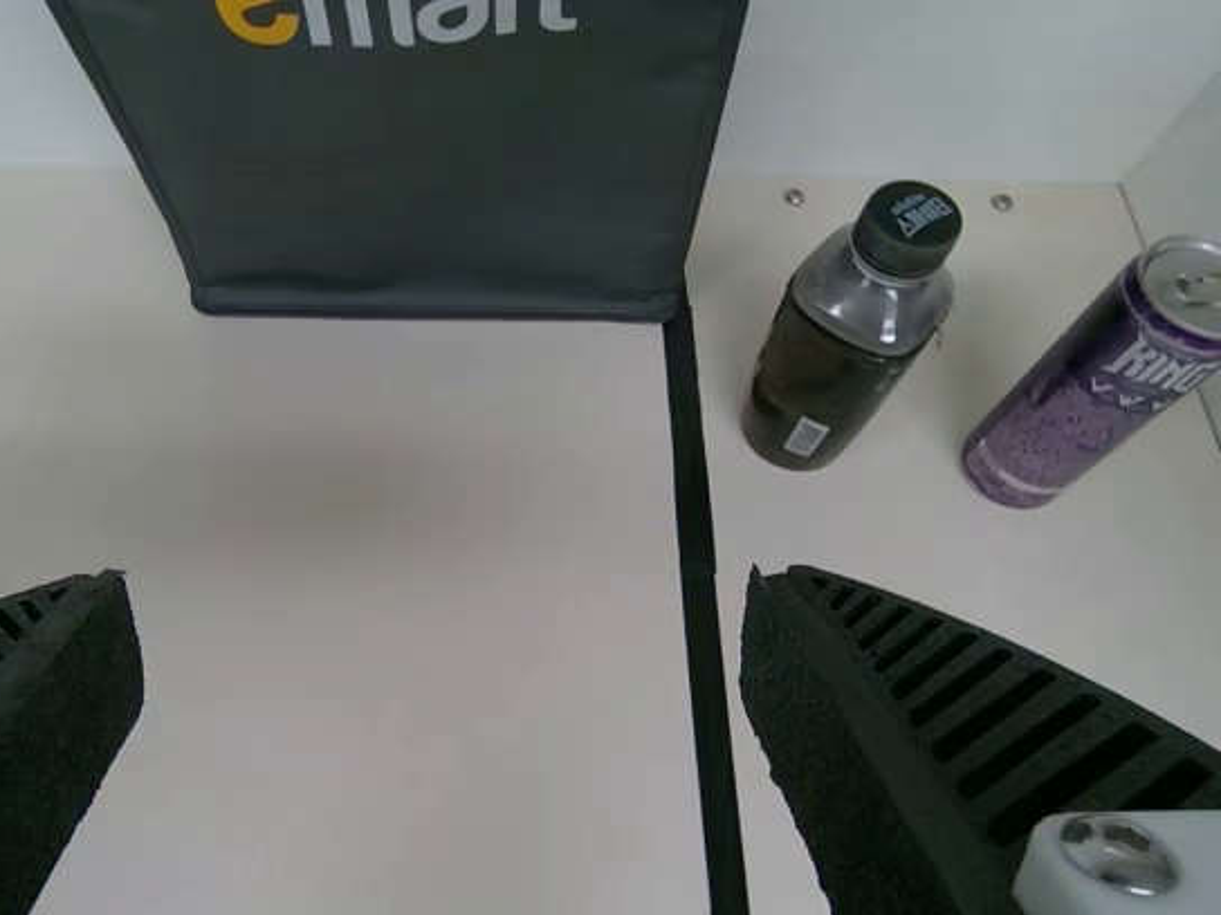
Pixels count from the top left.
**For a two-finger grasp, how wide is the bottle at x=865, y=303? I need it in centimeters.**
~6.6 cm

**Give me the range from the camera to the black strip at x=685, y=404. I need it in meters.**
~0.519 m

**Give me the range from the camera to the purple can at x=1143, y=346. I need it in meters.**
~0.371 m

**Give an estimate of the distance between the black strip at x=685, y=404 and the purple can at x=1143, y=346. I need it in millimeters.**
~222 mm

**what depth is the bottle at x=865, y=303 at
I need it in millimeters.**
~385 mm

